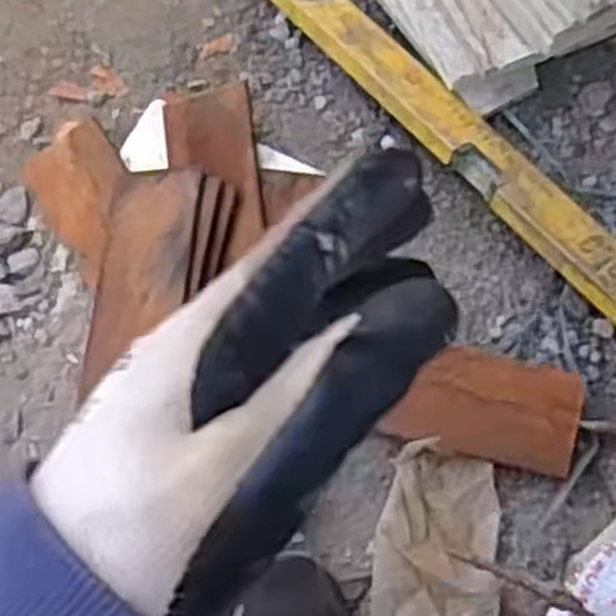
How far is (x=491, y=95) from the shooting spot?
83.8cm

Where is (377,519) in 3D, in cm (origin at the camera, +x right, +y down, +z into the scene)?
(5.3, 15.6, 76.6)

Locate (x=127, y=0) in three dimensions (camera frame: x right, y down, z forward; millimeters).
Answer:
(-172, -295, 954)

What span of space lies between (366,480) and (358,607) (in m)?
0.090

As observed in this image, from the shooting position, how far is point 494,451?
751 mm

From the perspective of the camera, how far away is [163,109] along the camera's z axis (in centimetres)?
87.2

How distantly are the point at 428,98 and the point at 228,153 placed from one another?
172 mm

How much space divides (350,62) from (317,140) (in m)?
0.073

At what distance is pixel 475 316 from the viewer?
811 millimetres

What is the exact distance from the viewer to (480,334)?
0.808m

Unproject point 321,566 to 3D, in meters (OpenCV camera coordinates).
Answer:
(0.011, 0.182, 0.739)

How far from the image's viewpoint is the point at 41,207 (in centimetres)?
88.2

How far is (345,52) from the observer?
846mm

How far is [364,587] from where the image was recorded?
752 millimetres

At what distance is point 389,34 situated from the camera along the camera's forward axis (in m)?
0.858

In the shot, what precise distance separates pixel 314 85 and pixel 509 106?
0.569ft
